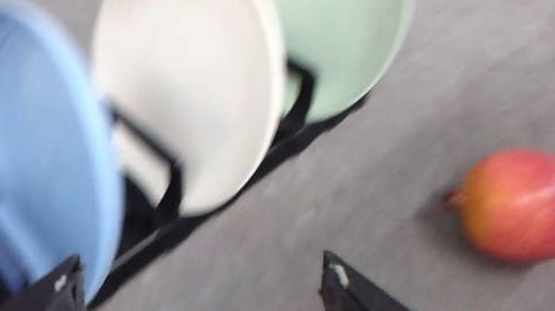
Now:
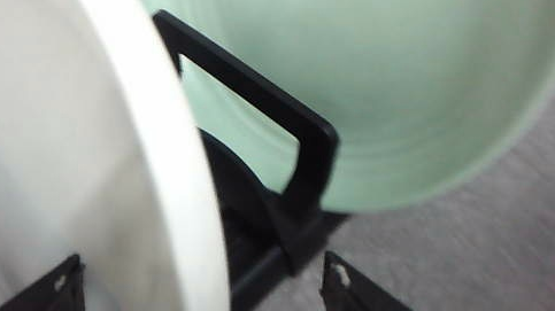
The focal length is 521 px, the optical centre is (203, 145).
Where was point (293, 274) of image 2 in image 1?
[296, 155]
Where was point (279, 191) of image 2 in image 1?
[288, 113]
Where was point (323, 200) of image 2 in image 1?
[307, 115]
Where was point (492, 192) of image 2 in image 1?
[397, 122]
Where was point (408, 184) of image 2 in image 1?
[349, 99]
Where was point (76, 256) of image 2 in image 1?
on the gripper
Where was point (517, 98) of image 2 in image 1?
[388, 51]
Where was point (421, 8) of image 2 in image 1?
[352, 21]
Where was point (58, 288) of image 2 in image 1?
on the gripper
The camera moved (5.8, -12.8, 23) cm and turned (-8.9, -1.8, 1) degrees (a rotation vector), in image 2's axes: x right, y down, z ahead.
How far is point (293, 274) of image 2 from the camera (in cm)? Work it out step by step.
Same point in image 1: (296, 155)
Lens distortion: small
With the camera's turn undone = (296, 155) rotated by (8.9, 1.8, -1) degrees = (313, 72)
Disparity in y = 72 - 274 = -202 px
Pixels from centre = 72 - 145 = -73 px
Depth = (focal length * move down - pixels from centre * move ahead) / disparity = (521 * (-12.8) - (-73) * 23) / (-202) = (-6668.8 - (-1679)) / (-202) = -4989.8 / (-202) = 24.7 cm
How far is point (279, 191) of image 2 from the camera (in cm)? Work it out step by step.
Same point in image 1: (288, 113)
Lens distortion: small
With the camera's turn undone = (288, 113) rotated by (8.9, 1.8, -1) degrees = (306, 28)
Disparity in y = 28 - 191 = -163 px
Pixels from centre = 28 - 145 = -117 px
Depth = (focal length * move down - pixels from centre * move ahead) / disparity = (521 * (-12.8) - (-117) * 23) / (-163) = (-6668.8 - (-2691)) / (-163) = -3977.8 / (-163) = 24.4 cm
